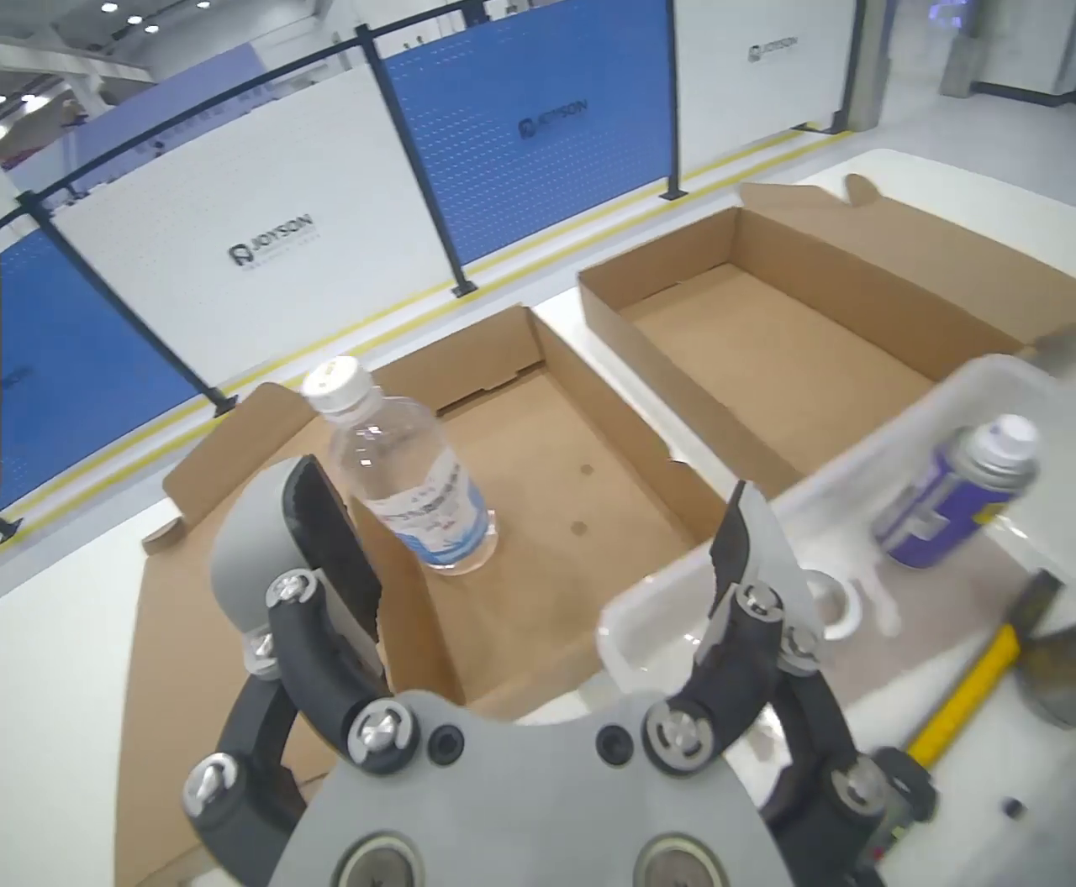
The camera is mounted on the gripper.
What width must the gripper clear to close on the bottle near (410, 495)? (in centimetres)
Looks like 6 cm.
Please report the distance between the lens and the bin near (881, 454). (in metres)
0.21 m.
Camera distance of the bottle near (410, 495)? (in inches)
That's 9 in.
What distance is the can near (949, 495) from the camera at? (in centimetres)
I'd say 20 cm.
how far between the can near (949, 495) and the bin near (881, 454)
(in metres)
Around 0.04 m.
